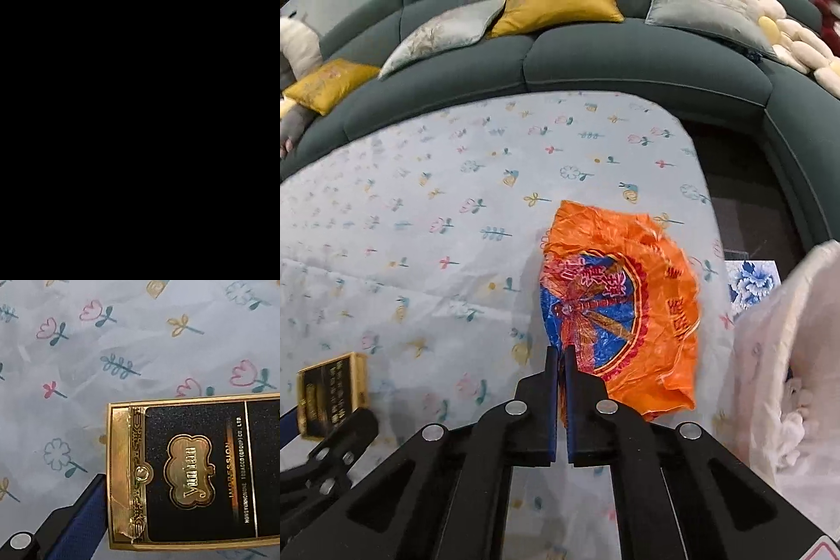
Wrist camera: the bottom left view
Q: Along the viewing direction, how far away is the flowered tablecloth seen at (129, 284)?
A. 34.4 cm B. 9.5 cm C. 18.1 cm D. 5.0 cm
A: C
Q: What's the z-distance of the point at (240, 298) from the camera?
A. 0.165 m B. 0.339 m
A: A
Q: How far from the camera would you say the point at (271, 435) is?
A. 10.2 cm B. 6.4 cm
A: A
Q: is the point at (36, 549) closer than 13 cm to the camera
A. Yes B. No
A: A
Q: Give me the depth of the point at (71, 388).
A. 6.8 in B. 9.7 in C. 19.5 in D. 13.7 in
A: A
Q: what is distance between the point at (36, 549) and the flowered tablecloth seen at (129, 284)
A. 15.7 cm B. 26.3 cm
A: A
